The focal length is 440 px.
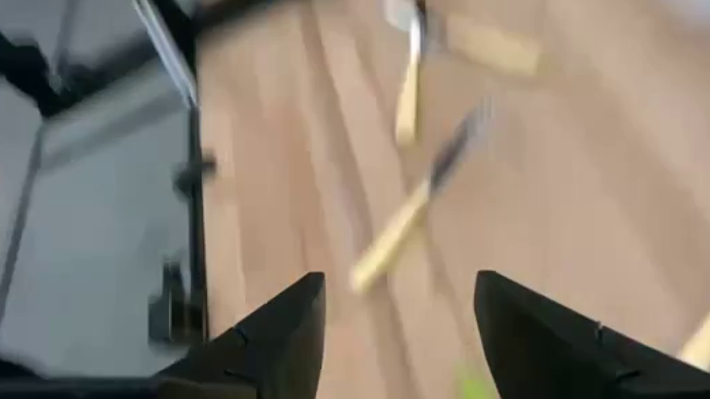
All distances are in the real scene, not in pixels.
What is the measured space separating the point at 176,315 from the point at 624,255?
37.7 centimetres

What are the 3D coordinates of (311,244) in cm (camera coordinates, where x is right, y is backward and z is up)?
(-4.3, -43.3, -4.5)

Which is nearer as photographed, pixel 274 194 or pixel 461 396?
pixel 461 396

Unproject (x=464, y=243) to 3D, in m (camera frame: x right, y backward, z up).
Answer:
(0.093, -0.375, -0.038)

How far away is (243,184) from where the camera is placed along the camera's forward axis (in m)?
0.505

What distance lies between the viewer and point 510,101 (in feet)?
1.379

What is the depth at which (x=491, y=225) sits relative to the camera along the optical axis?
0.373 metres

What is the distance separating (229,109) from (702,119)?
0.498 m

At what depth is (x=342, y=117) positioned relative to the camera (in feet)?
1.618

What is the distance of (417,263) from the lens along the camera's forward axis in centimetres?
38.2

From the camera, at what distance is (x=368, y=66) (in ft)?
1.684

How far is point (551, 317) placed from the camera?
0.076 m

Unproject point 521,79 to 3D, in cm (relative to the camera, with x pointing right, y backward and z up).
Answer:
(16.1, -42.6, 11.6)

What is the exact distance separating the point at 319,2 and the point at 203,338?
1.487ft

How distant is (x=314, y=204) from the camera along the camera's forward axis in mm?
453

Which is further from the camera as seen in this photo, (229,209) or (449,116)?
(229,209)

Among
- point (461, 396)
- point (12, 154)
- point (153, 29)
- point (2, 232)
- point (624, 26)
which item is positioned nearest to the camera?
point (461, 396)

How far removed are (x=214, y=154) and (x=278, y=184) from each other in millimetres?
117

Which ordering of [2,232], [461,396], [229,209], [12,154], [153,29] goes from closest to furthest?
[461,396] < [229,209] < [153,29] < [2,232] < [12,154]

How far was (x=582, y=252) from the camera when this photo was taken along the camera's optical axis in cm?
33.5

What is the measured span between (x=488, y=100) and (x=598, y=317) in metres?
0.223

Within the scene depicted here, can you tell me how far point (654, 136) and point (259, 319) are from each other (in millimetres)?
387

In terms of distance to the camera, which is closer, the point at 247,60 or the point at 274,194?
the point at 274,194
